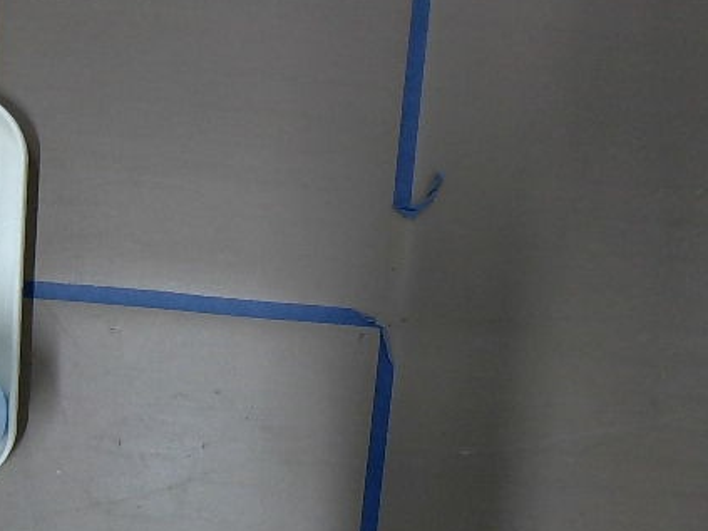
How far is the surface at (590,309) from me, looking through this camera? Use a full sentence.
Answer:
Relative to the camera, the surface at (590,309) sits at a depth of 0.452 m.
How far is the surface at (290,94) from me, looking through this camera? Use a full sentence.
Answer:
Relative to the camera, the surface at (290,94) sits at a depth of 0.441 m.
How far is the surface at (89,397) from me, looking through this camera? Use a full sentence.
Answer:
Relative to the camera, the surface at (89,397) sits at a depth of 0.446 m.
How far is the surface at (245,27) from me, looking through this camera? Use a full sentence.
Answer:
Relative to the camera, the surface at (245,27) sits at a depth of 0.438 m.
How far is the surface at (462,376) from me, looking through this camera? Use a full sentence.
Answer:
Relative to the camera, the surface at (462,376) sits at a depth of 0.451 m.
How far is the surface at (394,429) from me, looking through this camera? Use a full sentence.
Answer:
Relative to the camera, the surface at (394,429) sits at a depth of 0.452 m.
